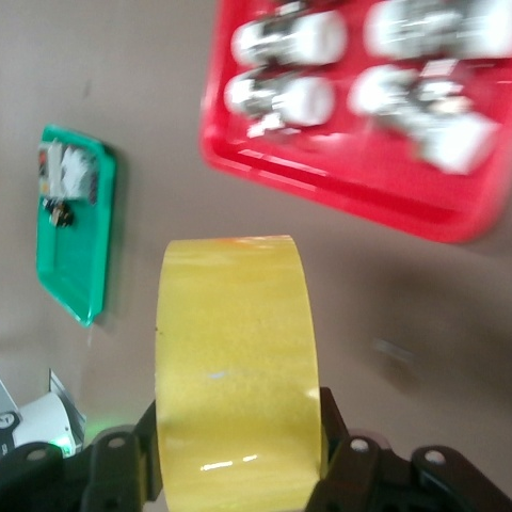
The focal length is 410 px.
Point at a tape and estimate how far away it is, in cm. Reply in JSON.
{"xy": [238, 400], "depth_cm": 12.3}
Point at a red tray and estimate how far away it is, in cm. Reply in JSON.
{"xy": [345, 164], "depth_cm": 39.3}
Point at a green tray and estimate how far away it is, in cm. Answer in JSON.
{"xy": [69, 253], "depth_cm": 81.8}
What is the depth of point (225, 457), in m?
0.122
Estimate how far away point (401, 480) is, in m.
0.106
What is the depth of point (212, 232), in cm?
53.4
